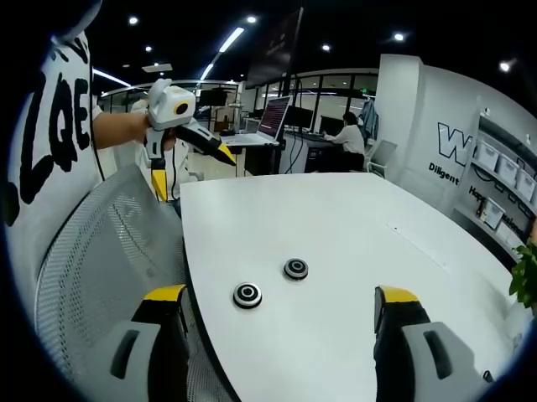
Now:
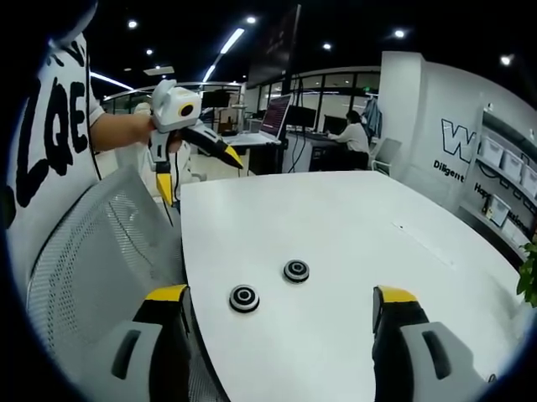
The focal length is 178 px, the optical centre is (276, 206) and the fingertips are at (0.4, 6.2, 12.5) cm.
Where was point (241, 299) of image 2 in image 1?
[244, 295]
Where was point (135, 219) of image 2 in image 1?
[133, 216]
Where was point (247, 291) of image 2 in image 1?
[250, 288]
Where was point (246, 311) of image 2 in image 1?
[249, 307]
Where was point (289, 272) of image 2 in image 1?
[289, 270]
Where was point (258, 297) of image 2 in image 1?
[260, 294]
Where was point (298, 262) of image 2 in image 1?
[297, 261]
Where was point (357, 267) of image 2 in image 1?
[353, 267]
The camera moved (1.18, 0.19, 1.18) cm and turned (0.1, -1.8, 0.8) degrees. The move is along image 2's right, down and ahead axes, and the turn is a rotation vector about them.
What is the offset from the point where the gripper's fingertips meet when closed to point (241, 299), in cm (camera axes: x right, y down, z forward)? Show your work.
In image 1: (244, 295)
Lens distortion: too large to triangulate
Estimated depth ≈ 21.8 cm
Right of the camera ≈ -4.9 cm
Down from the camera ≈ 12.8 cm
Offset = (right, down, depth) - fingertips = (-4.9, 12.8, 21.8) - (0.4, 6.2, 12.5) = (-5.3, 6.6, 9.3) cm
Would the fingertips close on that exact spot? no
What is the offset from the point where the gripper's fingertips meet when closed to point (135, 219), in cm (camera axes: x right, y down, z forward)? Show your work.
In image 1: (133, 216)
Lens distortion: too large to triangulate
Estimated depth ≈ 21.9 cm
Right of the camera ≈ -22.6 cm
Down from the camera ≈ 2.2 cm
Offset = (right, down, depth) - fingertips = (-22.6, 2.2, 21.9) - (0.4, 6.2, 12.5) = (-23.0, -4.0, 9.4) cm
Would the fingertips close on that exact spot? no
